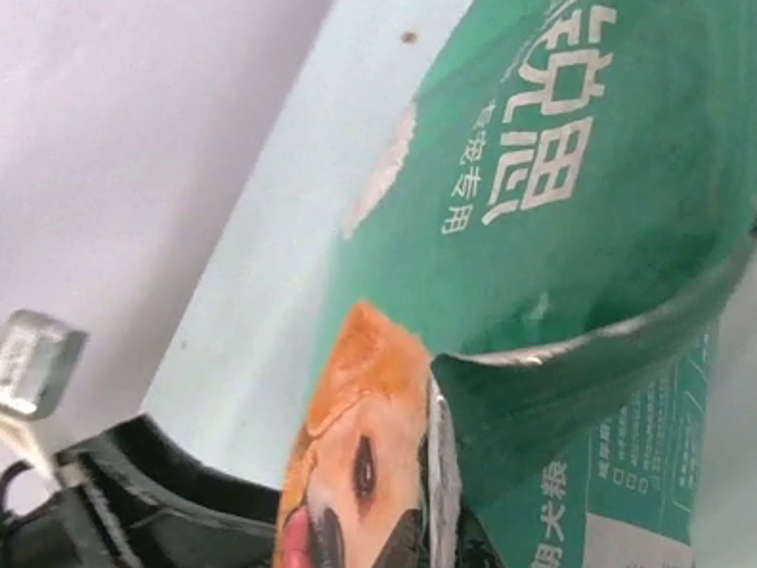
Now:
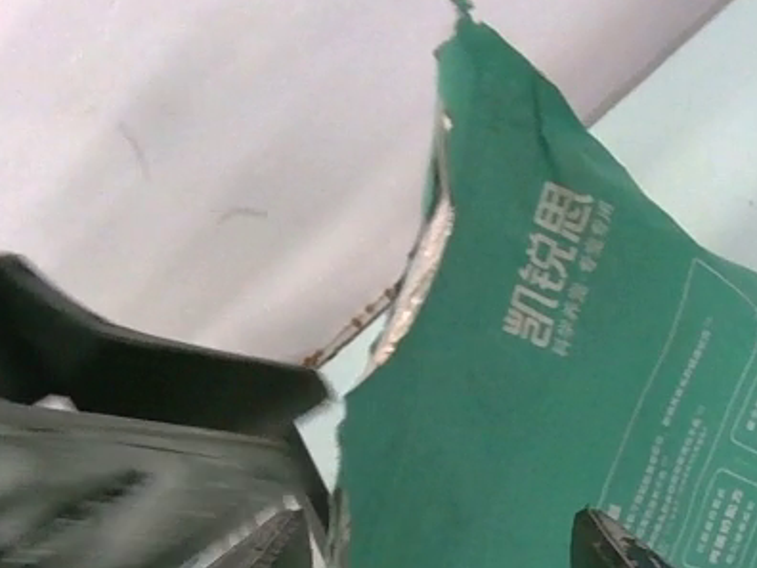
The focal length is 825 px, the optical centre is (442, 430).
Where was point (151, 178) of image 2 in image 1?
out of view
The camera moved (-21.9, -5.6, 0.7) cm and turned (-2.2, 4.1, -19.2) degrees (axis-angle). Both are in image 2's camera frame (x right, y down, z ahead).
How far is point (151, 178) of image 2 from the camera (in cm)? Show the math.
Same point in image 1: out of view, so can't triangulate
Estimated depth ~ 56.2 cm
